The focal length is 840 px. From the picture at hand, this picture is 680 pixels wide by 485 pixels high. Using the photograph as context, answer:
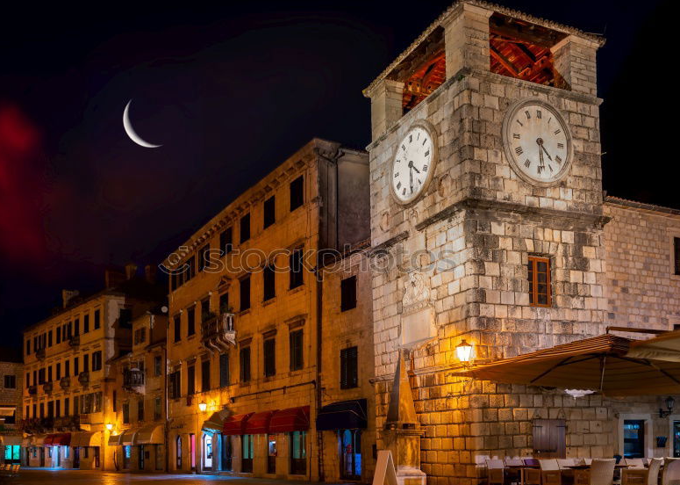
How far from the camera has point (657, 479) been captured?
16.5 m

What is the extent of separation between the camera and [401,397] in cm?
2060

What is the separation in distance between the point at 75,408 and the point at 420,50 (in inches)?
1731

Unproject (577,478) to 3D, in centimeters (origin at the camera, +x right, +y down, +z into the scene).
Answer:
(454, 451, 1619)

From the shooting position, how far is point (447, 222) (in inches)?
840

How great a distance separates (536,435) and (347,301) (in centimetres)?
852

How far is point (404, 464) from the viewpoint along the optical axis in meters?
20.4

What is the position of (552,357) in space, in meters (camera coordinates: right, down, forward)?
(3.99, 2.15, 15.95)

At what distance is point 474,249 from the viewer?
66.9 feet

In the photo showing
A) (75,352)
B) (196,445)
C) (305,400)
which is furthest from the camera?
(75,352)

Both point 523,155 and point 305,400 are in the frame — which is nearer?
point 523,155

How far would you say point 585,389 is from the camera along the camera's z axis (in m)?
19.3

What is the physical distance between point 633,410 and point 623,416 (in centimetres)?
38

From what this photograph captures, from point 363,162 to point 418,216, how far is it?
828cm

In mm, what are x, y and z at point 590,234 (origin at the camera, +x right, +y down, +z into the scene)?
(6522, -213, 22198)

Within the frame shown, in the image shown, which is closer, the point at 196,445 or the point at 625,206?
the point at 625,206

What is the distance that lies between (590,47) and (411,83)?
5287 millimetres

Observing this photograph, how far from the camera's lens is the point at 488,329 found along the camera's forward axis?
797 inches

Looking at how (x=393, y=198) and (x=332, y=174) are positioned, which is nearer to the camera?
(x=393, y=198)

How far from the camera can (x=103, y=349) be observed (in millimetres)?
54608

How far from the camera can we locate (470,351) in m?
19.8

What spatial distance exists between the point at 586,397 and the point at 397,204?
728cm

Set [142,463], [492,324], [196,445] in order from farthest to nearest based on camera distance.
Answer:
[142,463], [196,445], [492,324]
